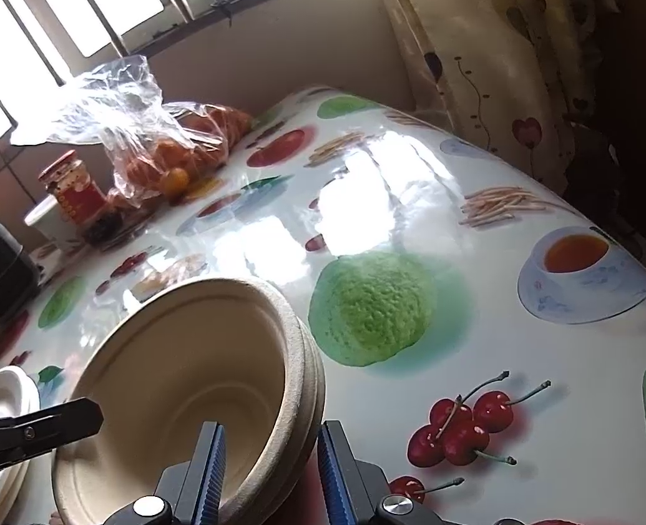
> If you measured from the camera, how much farther would the spot at pixel 297,15 be than the spot at pixel 302,464 in centimeters? Just the number.
51.1
> Work out which of the spot at pixel 234,264 and the spot at pixel 412,53 is closer to the camera.
spot at pixel 234,264
> i need the depth for the spot at pixel 151,106
Answer in centimeters. Just the number.
49.5
